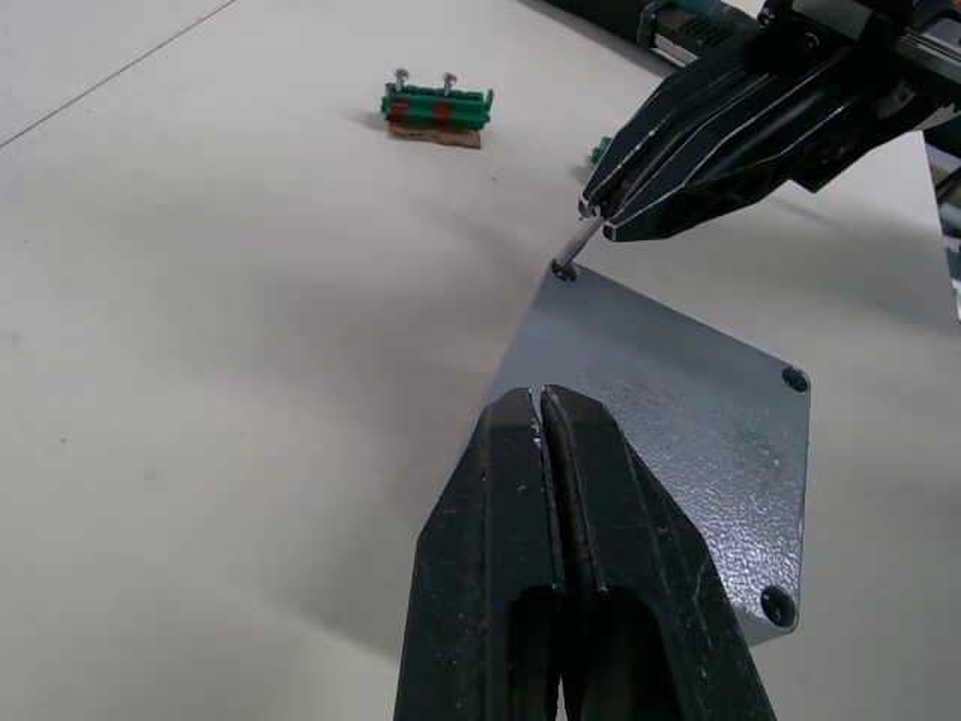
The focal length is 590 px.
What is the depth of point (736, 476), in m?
0.13
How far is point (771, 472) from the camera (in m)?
0.14
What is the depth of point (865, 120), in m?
0.15
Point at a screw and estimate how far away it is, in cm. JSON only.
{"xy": [575, 247], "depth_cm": 14.9}
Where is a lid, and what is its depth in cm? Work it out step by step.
Position in the image: (677, 436)
Edge pixels: (541, 289), (802, 531)
Apparent size = √((802 - 541)² + (531 - 289)²) = 356 px
Physical size ≈ 8.1 cm
Depth = focal length · physical size / apparent size = 590 · 8.1 / 356 = 13.4 cm
